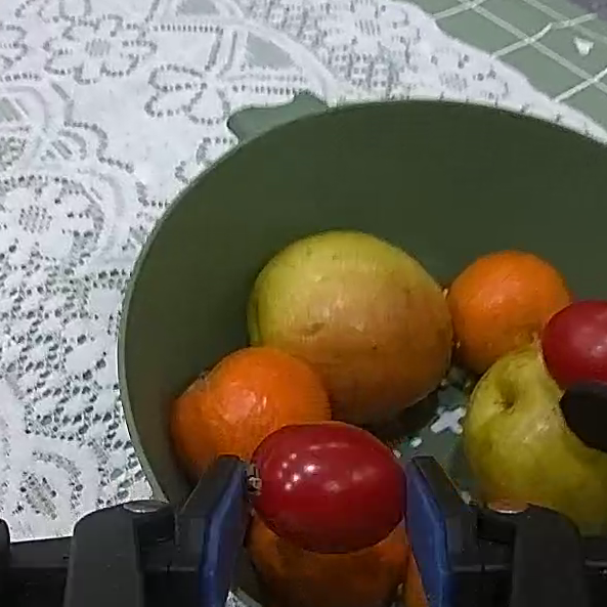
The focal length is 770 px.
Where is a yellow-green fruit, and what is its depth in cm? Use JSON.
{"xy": [343, 301], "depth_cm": 22.5}
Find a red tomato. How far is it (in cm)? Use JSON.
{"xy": [327, 481], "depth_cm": 14.2}
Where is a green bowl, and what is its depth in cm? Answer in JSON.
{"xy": [451, 181], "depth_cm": 26.8}
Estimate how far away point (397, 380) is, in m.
0.23
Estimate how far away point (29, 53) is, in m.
0.39
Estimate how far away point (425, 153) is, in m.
0.26
